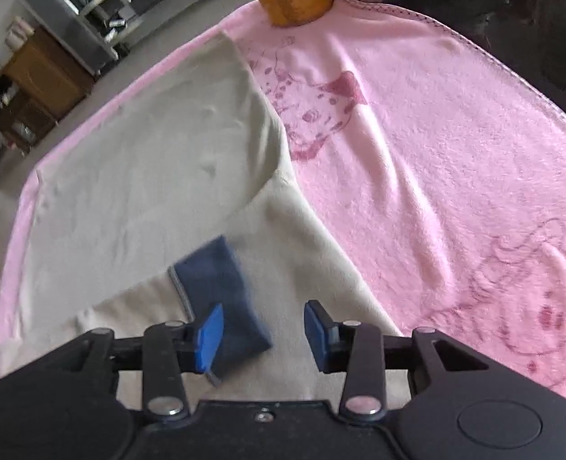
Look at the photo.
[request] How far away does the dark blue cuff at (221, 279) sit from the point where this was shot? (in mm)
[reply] Depth: 209 mm.
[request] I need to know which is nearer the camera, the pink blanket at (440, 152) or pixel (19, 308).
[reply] The pink blanket at (440, 152) is the nearer one.
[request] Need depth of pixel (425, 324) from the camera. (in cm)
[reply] 16.0 cm from the camera.
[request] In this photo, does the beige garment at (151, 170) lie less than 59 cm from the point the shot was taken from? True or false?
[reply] true
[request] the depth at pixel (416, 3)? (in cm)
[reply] Pixel (416, 3) sits about 29.4 cm away.
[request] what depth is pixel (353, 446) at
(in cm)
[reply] Looks like 4.7 cm.
